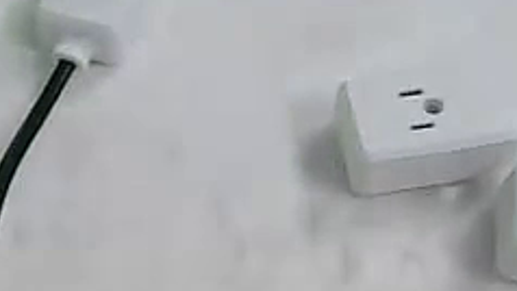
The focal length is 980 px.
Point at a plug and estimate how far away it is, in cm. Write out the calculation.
Location: (415, 127)
Edges: (432, 74), (449, 181)
Apparent span = sqrt((449 - 432)**2 + (181 - 74)**2) = 108 px
True span ~ 3.1 cm
Distance = focal length * true span / apparent span = 980 * 3.1 / 108 = 28.1 cm
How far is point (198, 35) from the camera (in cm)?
32.0
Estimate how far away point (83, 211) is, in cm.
28.7
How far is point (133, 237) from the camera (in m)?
0.282
